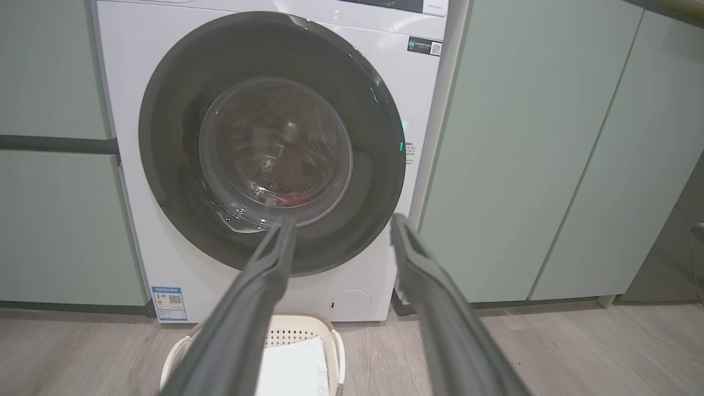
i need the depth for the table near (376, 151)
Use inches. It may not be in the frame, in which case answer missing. missing
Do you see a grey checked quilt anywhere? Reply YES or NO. NO.
Less than 8.1 inches from the camera: is that where the door near (170, 120) is? Reply YES or NO. It may not be in the frame, in which case answer missing. NO.
